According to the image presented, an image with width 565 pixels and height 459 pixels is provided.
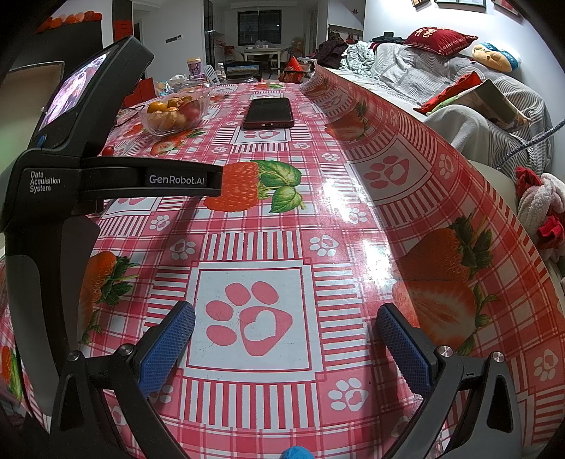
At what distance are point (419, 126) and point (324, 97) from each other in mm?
293

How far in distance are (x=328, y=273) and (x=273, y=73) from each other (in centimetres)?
521.4

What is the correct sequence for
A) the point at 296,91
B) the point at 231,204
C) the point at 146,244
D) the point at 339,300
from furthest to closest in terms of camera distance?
the point at 296,91, the point at 231,204, the point at 146,244, the point at 339,300

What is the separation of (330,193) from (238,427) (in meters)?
0.175

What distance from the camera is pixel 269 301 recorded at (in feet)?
0.384

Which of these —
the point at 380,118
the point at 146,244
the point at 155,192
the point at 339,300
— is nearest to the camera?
the point at 155,192

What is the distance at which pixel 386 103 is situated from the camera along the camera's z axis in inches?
7.02

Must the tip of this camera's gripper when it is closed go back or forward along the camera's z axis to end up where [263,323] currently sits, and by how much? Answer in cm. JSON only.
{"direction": "back", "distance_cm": 2.1}

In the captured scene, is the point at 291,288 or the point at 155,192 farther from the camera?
the point at 291,288

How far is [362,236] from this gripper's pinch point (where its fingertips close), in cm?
6.9

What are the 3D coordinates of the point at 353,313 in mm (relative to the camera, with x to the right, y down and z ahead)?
(38, 39, 111)

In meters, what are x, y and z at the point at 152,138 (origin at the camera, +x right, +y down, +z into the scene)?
(-0.217, -0.170, 0.281)

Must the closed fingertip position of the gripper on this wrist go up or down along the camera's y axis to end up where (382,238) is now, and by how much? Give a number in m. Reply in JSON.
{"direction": "up", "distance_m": 0.038}

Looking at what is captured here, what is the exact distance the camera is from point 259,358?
9.6 centimetres

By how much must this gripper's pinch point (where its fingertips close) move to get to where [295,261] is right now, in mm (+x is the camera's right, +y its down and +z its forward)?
(6, -24, 5)

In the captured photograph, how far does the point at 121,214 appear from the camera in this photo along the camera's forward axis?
0.161m

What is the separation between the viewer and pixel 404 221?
146mm

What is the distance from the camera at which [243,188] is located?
0.183m

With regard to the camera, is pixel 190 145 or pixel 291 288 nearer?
pixel 291 288

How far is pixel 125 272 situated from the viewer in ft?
0.408

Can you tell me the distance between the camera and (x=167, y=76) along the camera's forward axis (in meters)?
2.904

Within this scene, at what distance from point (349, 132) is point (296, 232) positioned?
0.185 meters

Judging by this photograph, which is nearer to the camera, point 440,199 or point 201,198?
point 440,199

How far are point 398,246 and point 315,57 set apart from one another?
9.266ft

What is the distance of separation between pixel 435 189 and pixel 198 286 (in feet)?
0.589

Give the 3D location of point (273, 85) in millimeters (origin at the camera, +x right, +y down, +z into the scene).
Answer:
(-32, -441, 502)

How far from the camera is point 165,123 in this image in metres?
0.253
